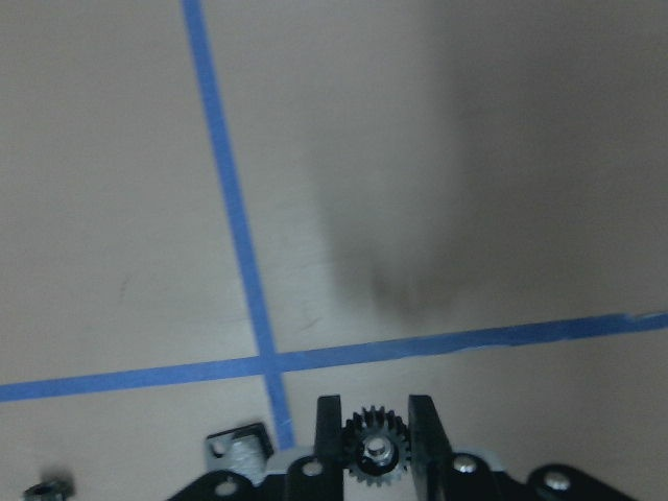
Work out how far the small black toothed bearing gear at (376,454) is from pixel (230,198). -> 0.148 m.
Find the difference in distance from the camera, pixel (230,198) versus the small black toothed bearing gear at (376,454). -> 0.096 m.
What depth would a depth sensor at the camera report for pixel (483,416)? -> 0.242 m.
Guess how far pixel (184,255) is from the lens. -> 0.253 m.
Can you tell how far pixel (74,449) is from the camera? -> 0.271 m.
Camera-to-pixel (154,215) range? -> 0.253 m.
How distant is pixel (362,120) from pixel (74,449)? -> 0.239 m.
